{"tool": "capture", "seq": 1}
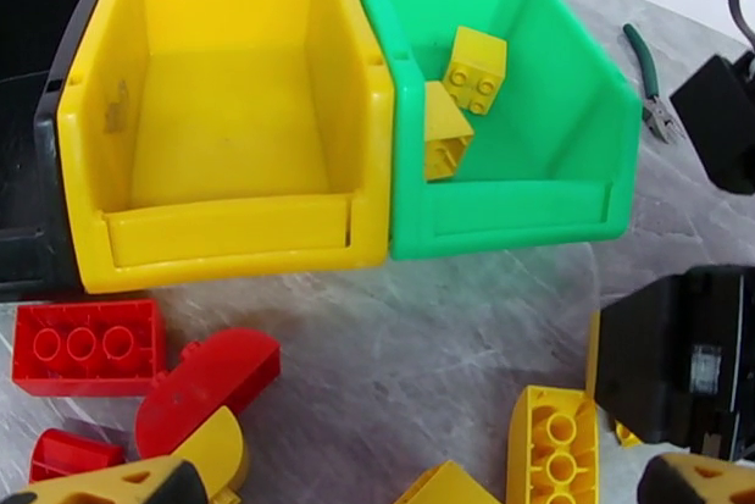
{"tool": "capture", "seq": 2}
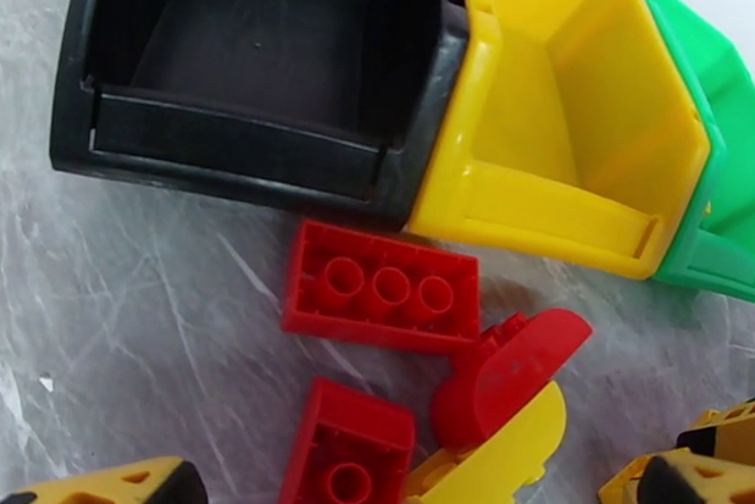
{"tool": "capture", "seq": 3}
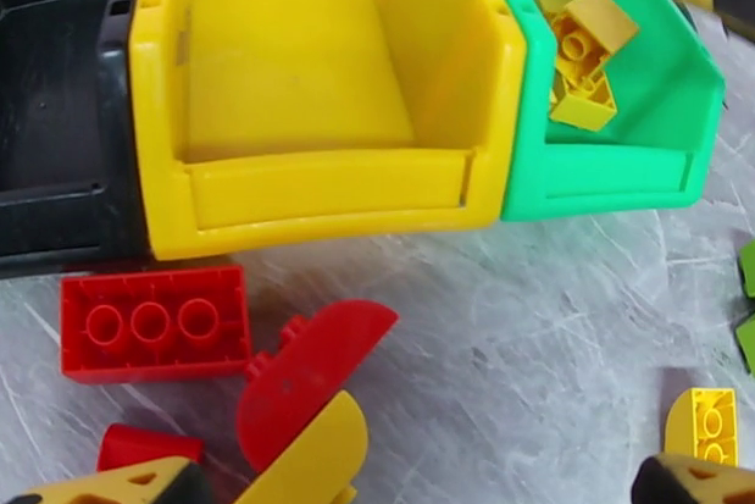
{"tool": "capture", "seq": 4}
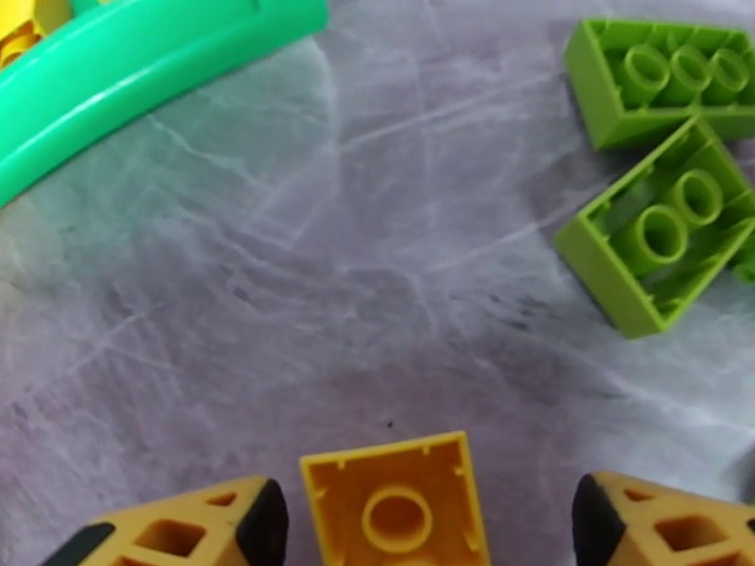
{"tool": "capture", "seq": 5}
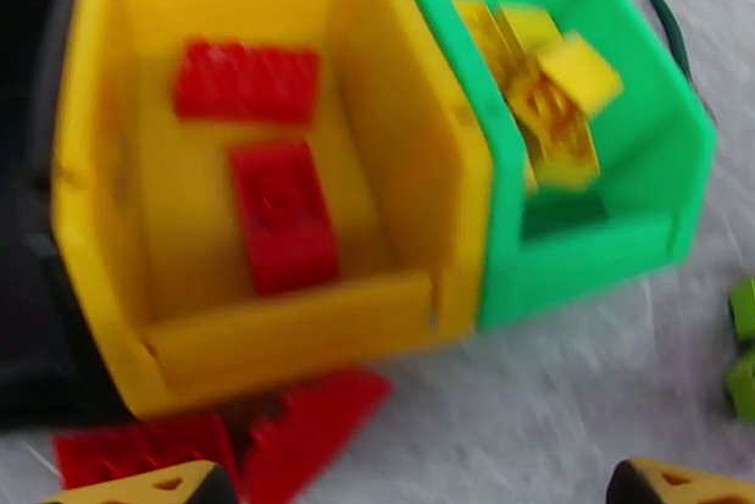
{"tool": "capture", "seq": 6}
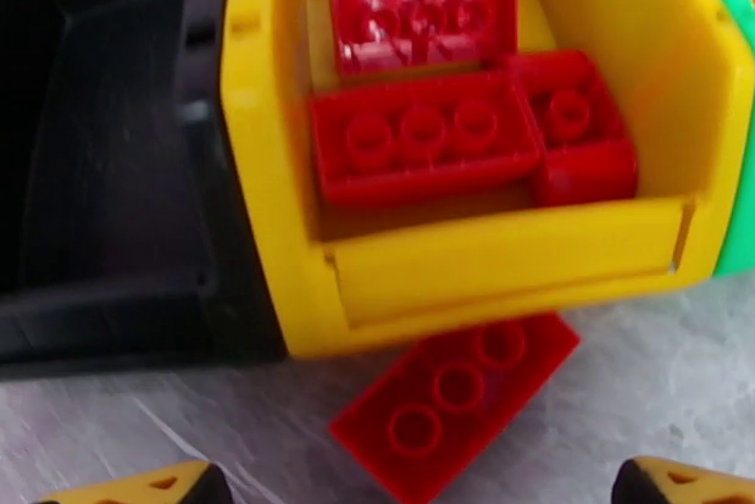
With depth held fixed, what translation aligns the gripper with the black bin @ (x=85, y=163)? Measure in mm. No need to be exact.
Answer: Left 130mm, up 37mm.
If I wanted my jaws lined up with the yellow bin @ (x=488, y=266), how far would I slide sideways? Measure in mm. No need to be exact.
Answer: Right 12mm.
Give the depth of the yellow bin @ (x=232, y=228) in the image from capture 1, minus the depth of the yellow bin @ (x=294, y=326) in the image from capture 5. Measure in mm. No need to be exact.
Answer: 25mm.
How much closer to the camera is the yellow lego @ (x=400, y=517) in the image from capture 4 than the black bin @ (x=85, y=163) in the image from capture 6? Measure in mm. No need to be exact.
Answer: 70mm.
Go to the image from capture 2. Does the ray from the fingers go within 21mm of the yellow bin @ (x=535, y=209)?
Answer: No.
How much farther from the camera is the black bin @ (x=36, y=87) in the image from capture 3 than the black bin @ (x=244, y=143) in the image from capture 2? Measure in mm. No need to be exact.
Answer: 30mm.
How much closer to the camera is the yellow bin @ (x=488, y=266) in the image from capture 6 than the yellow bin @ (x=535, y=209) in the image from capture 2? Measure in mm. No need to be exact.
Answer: 66mm.
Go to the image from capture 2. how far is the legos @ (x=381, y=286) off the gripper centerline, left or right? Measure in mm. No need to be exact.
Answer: Left 16mm.
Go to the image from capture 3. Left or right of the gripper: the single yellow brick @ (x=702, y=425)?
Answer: Right.
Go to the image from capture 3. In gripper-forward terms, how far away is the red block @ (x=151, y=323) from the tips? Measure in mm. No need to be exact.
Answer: 57mm.
